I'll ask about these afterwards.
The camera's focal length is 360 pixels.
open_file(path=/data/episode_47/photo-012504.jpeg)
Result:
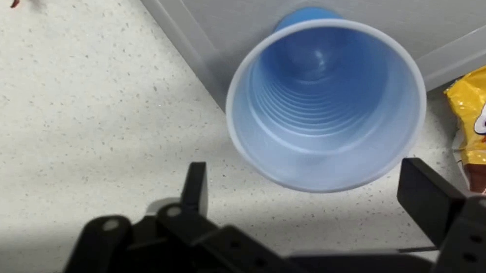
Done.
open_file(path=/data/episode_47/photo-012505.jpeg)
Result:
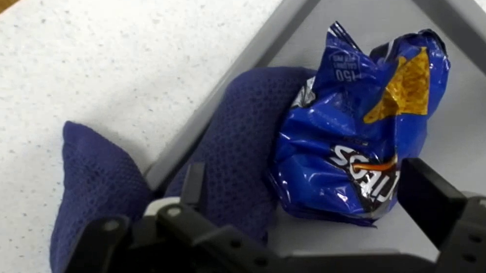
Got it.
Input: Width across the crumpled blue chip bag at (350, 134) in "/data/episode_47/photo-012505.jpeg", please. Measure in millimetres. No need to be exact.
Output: 84 mm.
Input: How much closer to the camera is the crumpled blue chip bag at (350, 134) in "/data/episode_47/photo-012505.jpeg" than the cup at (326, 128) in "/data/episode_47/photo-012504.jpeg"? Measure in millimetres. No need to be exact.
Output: 31 mm.
